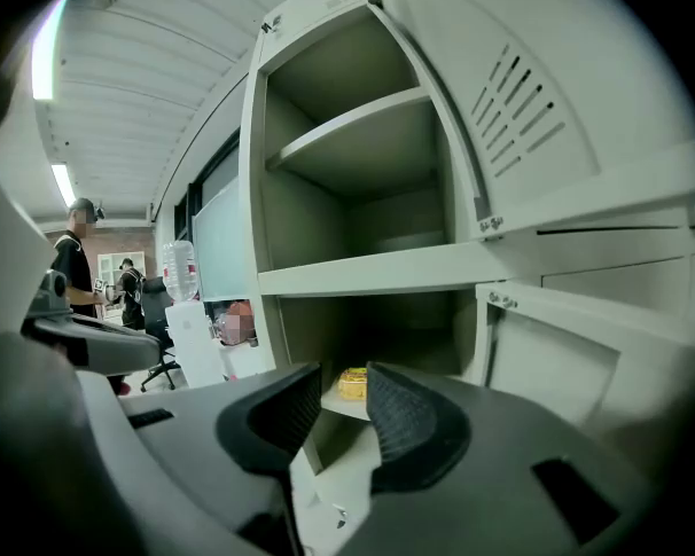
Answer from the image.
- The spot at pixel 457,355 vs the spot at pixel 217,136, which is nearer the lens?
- the spot at pixel 457,355
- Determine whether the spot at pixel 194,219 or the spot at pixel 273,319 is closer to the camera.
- the spot at pixel 273,319
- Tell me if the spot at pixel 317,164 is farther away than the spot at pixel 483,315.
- yes
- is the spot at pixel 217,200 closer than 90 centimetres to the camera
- no
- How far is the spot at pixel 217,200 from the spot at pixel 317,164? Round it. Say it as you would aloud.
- two hundred nine centimetres
